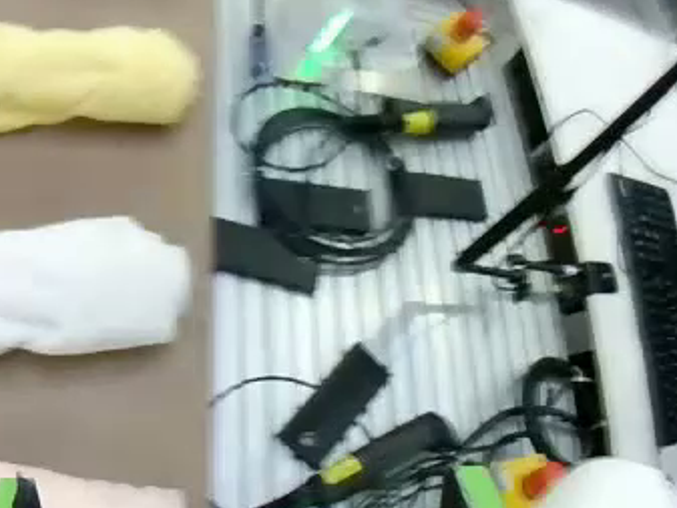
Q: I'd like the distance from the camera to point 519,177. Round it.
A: Roughly 107 cm.
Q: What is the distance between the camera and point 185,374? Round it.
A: That's 60 cm.
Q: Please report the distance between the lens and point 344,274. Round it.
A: 88 cm.
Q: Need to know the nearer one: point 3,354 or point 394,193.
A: It's point 3,354.
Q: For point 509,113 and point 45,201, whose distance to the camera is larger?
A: Looks like point 509,113.
